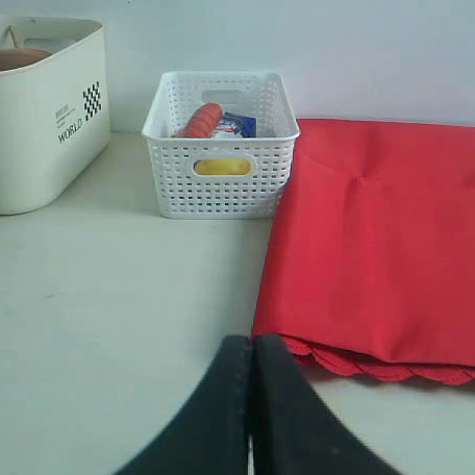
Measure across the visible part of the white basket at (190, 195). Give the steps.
Physical span ≈ 13.1 cm
Opposite edges: (148, 145), (293, 145)
Span in the image = 293 − 148 = 145 px
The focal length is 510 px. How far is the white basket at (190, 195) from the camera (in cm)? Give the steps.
Distance from the camera = focal length × physical span / span in the image = 510 × 13.1 / 145 = 46.1 cm
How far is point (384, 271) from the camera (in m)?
0.427
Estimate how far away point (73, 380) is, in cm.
33.7
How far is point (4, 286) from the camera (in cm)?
41.5
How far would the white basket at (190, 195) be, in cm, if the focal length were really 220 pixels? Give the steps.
Distance from the camera = focal length × physical span / span in the image = 220 × 13.1 / 145 = 19.9 cm
